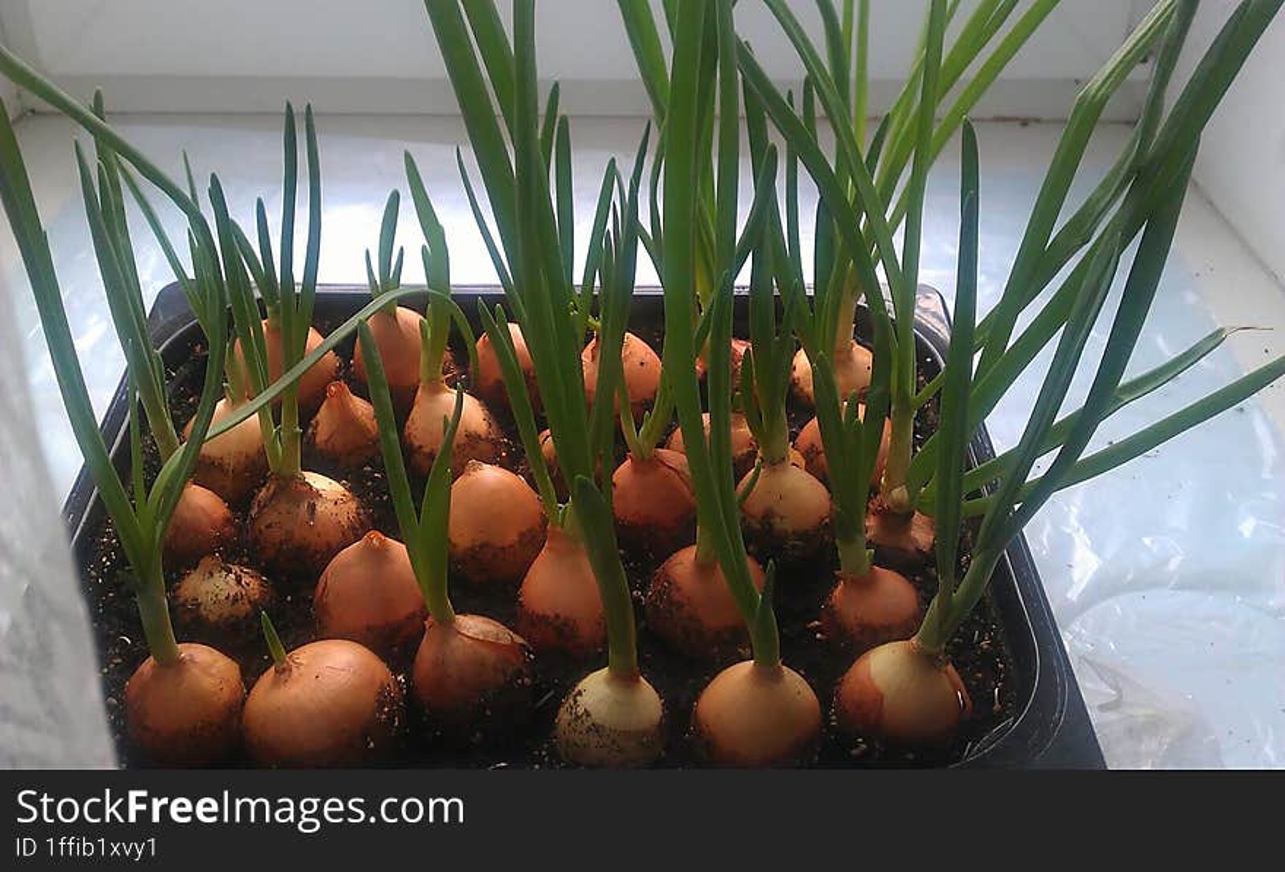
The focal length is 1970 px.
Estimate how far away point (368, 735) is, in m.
0.758
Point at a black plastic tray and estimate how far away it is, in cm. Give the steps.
Location: (1012, 584)
Edge pixels: (151, 329), (1063, 650)
Apparent size = √((1063 − 151)² + (650 − 329)²) = 967 px
Real size ≈ 39.5 cm
Depth = focal length × real size ÷ apparent size = 1970 × 39.5 ÷ 967 = 80.5 cm
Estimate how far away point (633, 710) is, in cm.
75.7
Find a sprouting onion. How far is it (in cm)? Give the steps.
Location: (844, 450)
Edge pixels: (752, 95), (879, 639)
Apparent size = √((879 − 752)² + (639 − 95)²) = 559 px
Real size ≈ 22.7 cm
Depth = focal length × real size ÷ apparent size = 1970 × 22.7 ÷ 559 = 80.0 cm
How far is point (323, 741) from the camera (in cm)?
74.9
